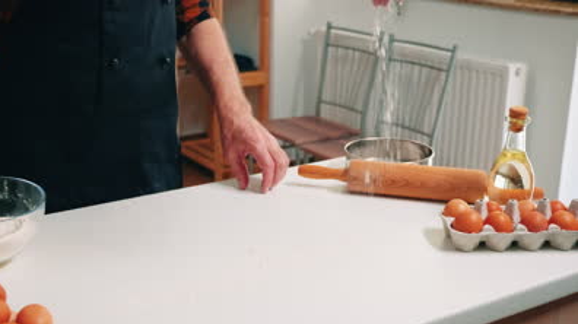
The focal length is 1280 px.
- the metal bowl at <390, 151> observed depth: 8.0 ft
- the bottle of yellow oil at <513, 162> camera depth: 7.3 ft
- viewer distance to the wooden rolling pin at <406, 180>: 7.5 ft
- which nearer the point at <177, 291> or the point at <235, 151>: the point at <177, 291>
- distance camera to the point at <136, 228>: 7.2 ft
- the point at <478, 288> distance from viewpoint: 6.5 ft
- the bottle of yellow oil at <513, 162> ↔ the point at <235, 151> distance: 1.7 ft
